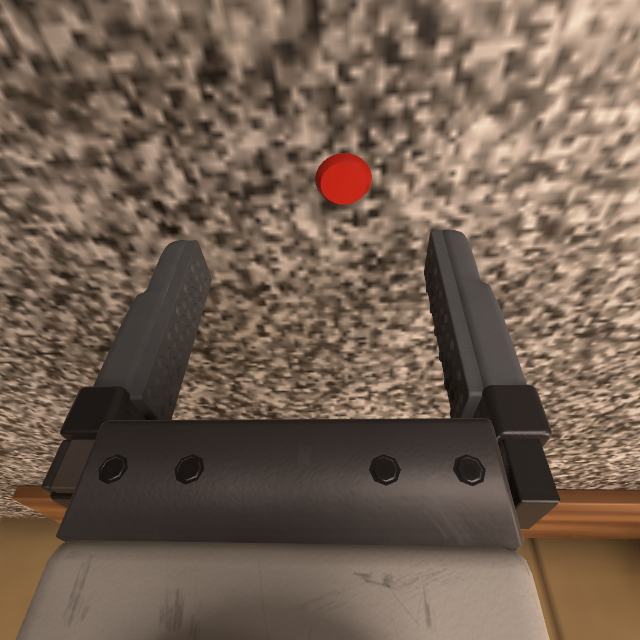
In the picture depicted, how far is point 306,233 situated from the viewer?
18.3 cm

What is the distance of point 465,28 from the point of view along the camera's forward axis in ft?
0.406

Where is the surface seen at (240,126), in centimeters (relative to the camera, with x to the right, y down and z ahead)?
(-2.9, -7.0, 14.8)

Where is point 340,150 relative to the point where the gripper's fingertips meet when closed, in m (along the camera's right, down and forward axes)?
(0.010, -0.043, 0.025)

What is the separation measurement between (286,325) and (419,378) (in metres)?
0.098

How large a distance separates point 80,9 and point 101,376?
112 mm

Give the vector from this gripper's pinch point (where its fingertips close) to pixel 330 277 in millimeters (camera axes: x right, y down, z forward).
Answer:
(7, -1, 74)

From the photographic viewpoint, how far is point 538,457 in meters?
0.075

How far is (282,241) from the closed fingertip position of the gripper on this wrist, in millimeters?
62

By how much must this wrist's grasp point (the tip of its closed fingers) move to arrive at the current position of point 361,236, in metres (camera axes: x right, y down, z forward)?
(0.020, -0.017, 0.055)

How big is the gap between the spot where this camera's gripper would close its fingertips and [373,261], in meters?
0.071

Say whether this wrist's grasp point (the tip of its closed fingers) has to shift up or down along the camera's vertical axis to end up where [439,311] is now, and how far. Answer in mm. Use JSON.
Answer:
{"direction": "down", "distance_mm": 18}

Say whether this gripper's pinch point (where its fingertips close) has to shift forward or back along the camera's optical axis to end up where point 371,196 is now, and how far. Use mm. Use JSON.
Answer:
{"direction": "forward", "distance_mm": 39}

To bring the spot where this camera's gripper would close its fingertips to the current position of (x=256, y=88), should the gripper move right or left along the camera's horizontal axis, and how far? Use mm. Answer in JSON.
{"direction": "left", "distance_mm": 19}

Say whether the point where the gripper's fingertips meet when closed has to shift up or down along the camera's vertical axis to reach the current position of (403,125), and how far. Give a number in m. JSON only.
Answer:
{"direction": "up", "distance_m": 0.049}

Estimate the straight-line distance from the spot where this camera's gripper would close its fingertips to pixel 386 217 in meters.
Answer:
0.060

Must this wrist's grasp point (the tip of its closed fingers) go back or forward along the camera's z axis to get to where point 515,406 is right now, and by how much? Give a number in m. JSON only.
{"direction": "back", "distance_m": 0.049}

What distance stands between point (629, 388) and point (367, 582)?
0.292 m

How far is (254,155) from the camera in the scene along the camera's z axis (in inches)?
6.15

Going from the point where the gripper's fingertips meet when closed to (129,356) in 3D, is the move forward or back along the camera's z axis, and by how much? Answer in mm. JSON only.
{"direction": "back", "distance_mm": 33}
